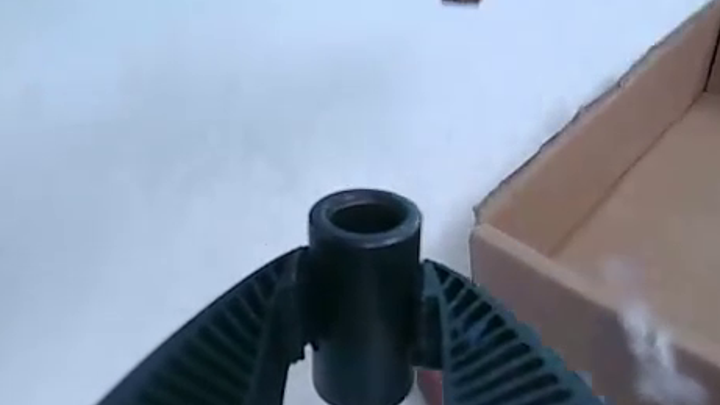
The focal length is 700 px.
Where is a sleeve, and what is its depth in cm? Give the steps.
Location: (364, 335)
Edge pixels: (311, 303), (420, 300)
Apparent span = √((420 − 311)² + (303 − 300)²) = 109 px
Real span ≈ 1.9 cm
Distance from the camera = focal length × real span ÷ apparent span = 700 × 1.9 ÷ 109 = 12.2 cm
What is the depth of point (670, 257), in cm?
21.2
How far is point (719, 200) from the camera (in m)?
0.227
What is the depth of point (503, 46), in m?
0.315
